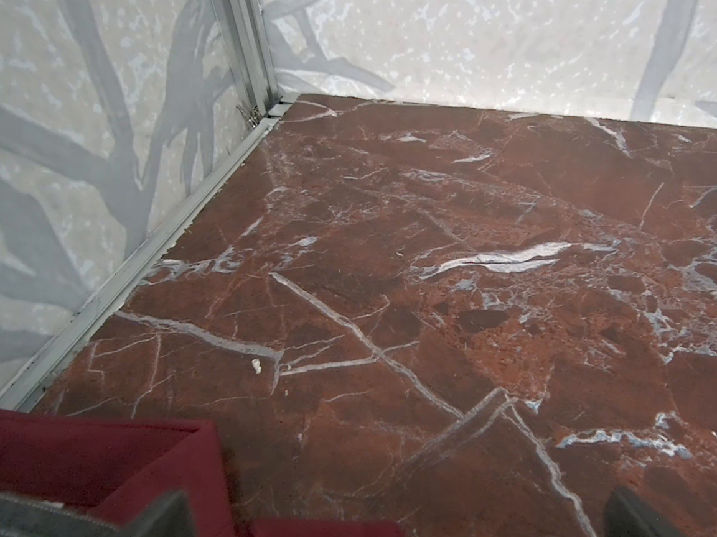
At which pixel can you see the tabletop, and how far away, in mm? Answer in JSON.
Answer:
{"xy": [514, 291], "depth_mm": 236}

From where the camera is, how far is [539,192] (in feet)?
0.97

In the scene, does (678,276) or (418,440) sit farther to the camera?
(678,276)

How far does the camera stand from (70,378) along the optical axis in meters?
0.23

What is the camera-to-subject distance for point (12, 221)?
0.28 meters

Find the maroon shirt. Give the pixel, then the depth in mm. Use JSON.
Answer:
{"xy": [94, 459], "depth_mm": 169}

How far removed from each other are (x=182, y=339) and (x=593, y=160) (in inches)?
12.34

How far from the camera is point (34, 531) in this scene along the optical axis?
10.6 cm

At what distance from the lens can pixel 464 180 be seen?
0.31 m

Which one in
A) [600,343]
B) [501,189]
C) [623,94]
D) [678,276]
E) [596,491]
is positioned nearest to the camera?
[596,491]

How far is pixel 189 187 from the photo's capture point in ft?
1.38

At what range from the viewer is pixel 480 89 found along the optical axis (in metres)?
0.41

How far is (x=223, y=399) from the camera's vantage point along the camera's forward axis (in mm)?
210

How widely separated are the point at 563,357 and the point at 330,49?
37.0cm

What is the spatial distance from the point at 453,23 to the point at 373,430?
0.35 meters

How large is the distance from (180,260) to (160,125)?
0.16 m

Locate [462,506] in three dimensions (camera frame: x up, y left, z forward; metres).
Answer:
(-0.090, -0.042, 0.165)

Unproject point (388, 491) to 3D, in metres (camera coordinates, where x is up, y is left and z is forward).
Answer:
(-0.087, -0.013, 0.172)

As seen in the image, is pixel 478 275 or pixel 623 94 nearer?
pixel 478 275
